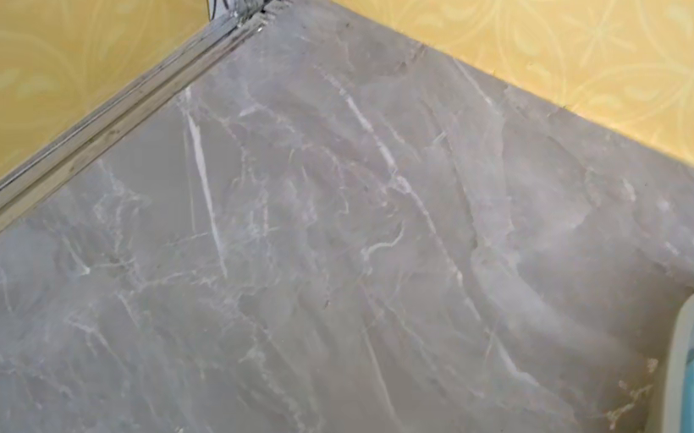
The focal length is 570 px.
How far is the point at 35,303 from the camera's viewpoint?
322 millimetres

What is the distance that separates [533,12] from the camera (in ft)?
1.580

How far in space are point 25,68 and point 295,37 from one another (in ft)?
0.646

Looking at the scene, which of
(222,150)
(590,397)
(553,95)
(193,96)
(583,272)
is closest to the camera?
(590,397)

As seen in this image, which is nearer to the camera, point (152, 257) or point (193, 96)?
point (152, 257)

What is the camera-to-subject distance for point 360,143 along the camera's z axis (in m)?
0.430

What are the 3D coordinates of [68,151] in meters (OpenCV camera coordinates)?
(-0.188, -0.044, 0.432)

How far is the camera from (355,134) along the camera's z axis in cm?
43.4

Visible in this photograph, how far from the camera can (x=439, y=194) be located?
407 millimetres

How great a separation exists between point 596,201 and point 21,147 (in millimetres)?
413

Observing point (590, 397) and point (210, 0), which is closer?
point (590, 397)

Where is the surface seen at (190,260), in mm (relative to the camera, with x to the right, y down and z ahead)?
(-86, 22, 348)

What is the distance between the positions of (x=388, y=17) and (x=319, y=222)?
0.263 m

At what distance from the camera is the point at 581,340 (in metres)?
0.344

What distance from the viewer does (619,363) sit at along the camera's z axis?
0.337m

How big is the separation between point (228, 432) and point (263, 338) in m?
0.049

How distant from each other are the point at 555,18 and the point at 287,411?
1.243ft

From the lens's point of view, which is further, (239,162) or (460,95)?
(460,95)

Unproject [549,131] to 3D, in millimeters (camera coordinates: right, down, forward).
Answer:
(179, -70, 472)

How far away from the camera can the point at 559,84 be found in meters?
0.511

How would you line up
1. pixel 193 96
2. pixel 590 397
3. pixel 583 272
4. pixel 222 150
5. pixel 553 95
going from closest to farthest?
pixel 590 397, pixel 583 272, pixel 222 150, pixel 193 96, pixel 553 95

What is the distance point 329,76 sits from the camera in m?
0.472

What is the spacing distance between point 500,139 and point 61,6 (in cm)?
32.3
